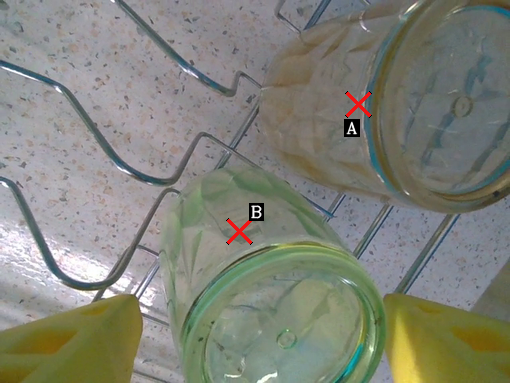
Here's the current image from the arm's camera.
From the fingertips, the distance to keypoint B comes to 2.5 cm.
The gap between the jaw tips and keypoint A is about 6.4 cm.
